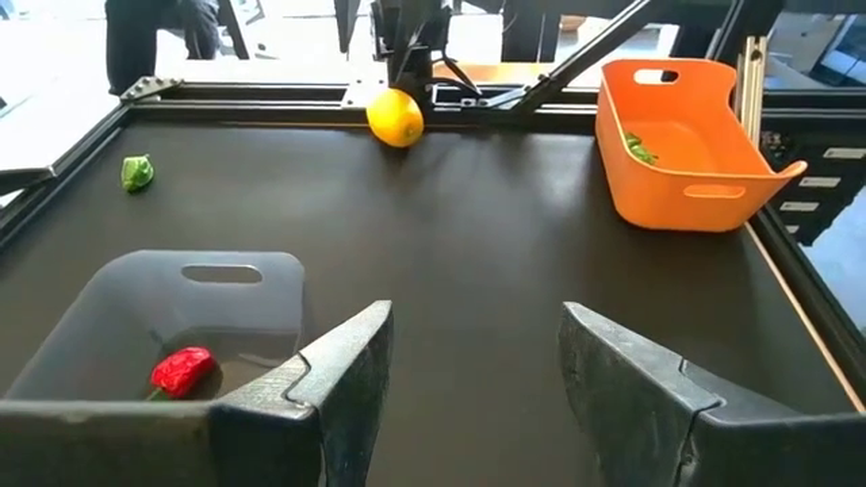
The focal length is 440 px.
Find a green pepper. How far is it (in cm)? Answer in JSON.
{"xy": [137, 175], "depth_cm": 45.9}
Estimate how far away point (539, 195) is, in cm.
45.0
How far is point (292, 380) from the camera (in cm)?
6.6
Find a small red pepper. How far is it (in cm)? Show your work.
Location: (184, 367)
Edge pixels: (164, 360), (191, 388)
Size in pixels = √((191 - 164)² + (388 - 360)²) = 39 px
True size ≈ 2.8 cm
Distance = focal length · true size / size in pixels = 440 · 2.8 / 39 = 31.6 cm
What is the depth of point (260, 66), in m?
0.644
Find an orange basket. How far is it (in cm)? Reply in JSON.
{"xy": [708, 184], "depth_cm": 35.5}
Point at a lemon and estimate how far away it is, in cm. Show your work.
Location: (395, 119)
Edge pixels: (375, 98), (417, 140)
Size in pixels = √((417 - 375)² + (140 - 98)²) = 59 px
True size ≈ 6.9 cm
Distance = focal length · true size / size in pixels = 440 · 6.9 / 59 = 51.5 cm
